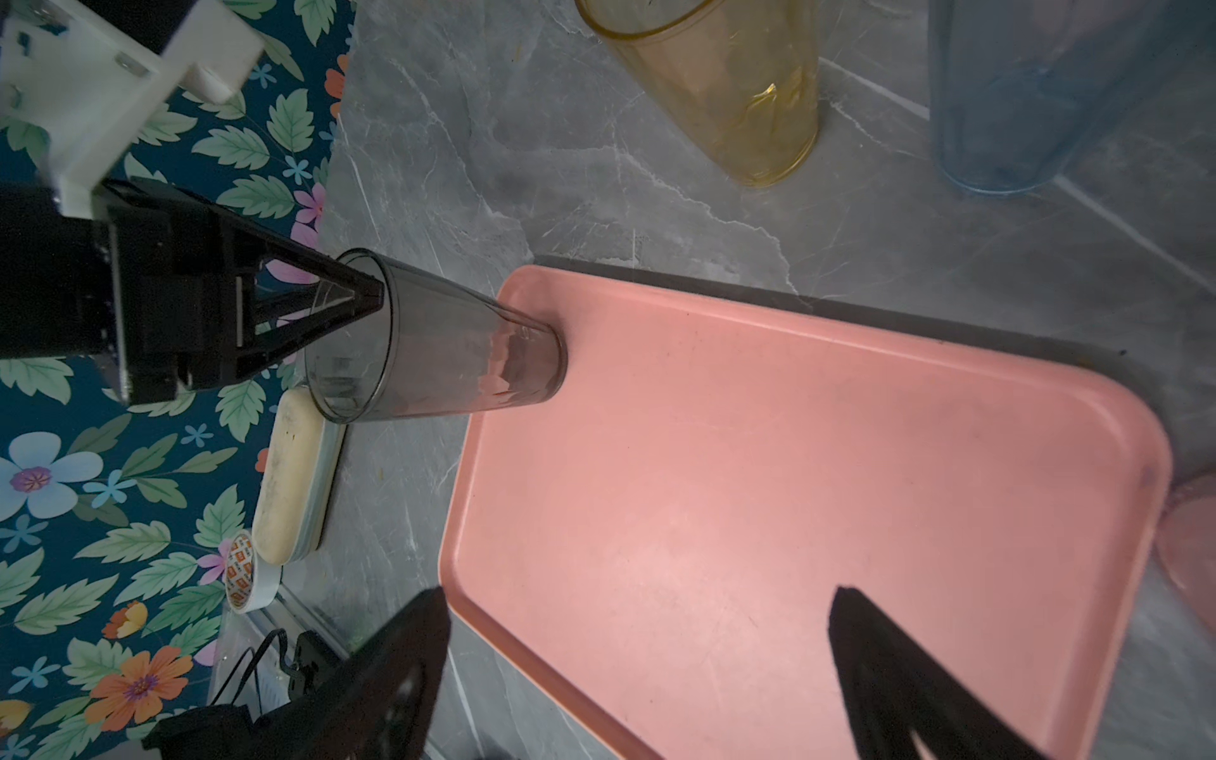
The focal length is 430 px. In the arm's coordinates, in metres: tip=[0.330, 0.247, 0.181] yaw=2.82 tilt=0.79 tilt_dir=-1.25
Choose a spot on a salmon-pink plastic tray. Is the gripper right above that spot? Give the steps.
Salmon-pink plastic tray: pixel (757, 457)
Where the gripper would land: (783, 509)
Gap right in the image ≈ -0.013 m
Gap up in the image ≈ 0.026 m
Image right, in the arm's axes = (cos(yaw), sin(yaw)) = (cos(2.82), sin(2.82)) = (-0.949, 0.316)
Image up, in the arm's axes = (-sin(yaw), cos(yaw)) = (-0.316, -0.949)
Move = gap right * image right + gap up * image up = -0.013 * (-0.949, 0.316) + 0.026 * (-0.316, -0.949) = (0.004, -0.029) m
Goal = tip + move = (0.330, 0.247) + (0.004, -0.029) = (0.334, 0.218) m
Distance to move = sqrt(0.004^2 + (-0.029)^2) = 0.029 m
Lined up (within 0.02 m)? 0.029 >= 0.02, so no
